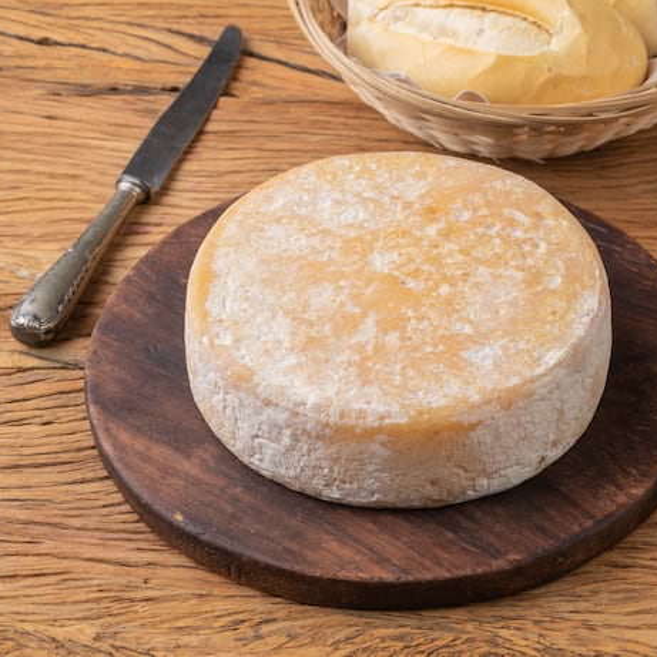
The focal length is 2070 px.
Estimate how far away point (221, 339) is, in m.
0.752
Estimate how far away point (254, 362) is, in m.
0.743
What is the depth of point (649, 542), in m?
0.773
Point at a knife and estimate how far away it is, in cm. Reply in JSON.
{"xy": [126, 197], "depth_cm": 90.0}
